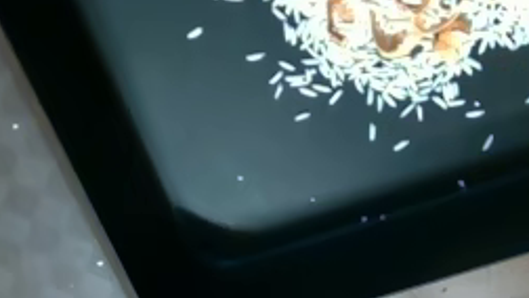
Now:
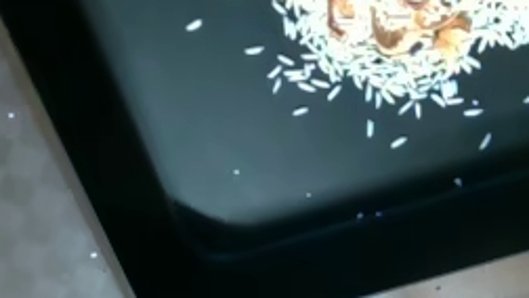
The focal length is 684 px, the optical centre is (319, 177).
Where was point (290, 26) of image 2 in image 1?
[291, 32]
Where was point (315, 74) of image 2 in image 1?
[317, 79]
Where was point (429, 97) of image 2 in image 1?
[430, 99]
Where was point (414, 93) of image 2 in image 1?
[415, 96]
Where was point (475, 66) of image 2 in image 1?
[476, 67]
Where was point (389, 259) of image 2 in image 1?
[394, 262]
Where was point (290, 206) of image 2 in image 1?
[294, 211]
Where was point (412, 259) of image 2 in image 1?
[417, 261]
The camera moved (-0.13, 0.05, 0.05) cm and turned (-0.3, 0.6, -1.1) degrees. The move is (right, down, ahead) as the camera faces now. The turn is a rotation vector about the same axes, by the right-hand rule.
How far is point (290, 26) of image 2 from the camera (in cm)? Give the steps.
Match in image 1: (291, 32)
Lens distortion: small
Corrected for the turn = (291, 32) rotated by (0.3, -0.6, 1.1) degrees = (287, 28)
Disparity in x = 287 - 290 = -3 px, too small to triangulate
Depth by eye ≈ 23.7 cm
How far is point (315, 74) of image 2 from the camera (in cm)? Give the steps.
Match in image 1: (317, 79)
Lens distortion: small
Corrected for the turn = (317, 79) rotated by (0.3, -0.6, 1.1) degrees = (312, 75)
Disparity in x = 312 - 315 = -3 px, too small to triangulate
Depth by eye ≈ 24.3 cm
